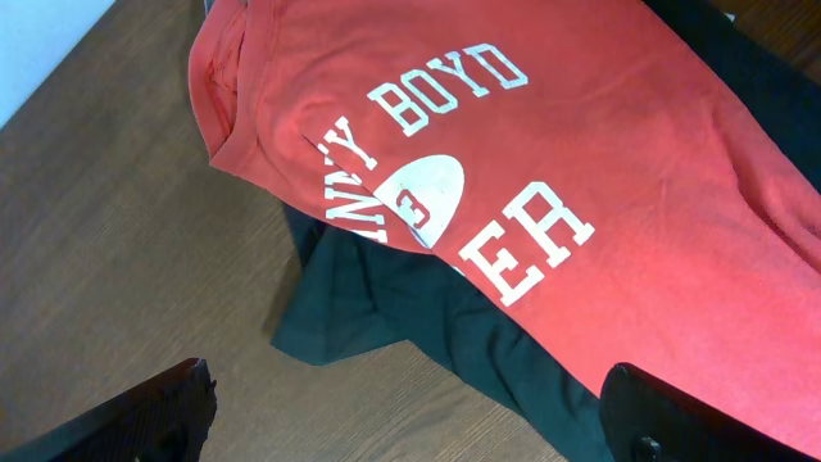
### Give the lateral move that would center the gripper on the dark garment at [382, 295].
left by 19mm

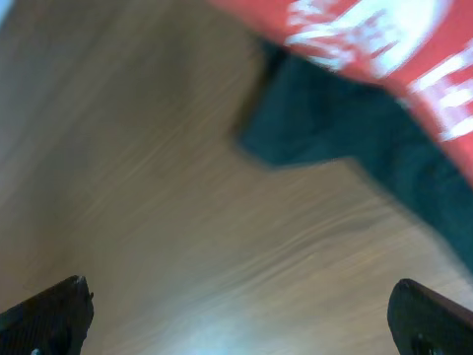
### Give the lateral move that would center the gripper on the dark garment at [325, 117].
right by 70mm

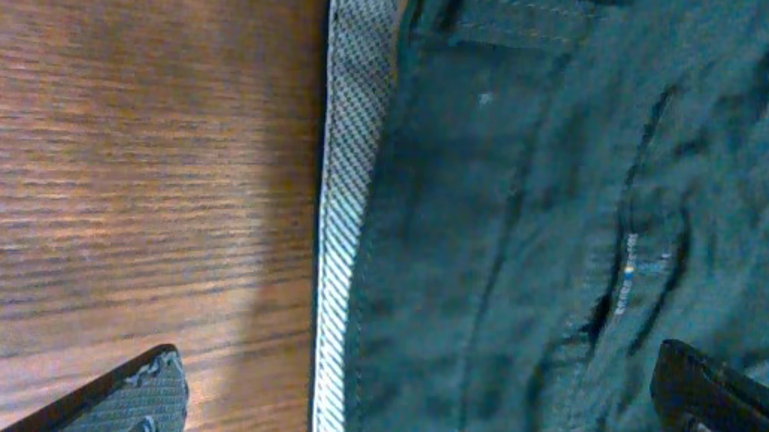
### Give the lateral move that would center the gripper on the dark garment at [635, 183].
right by 87mm

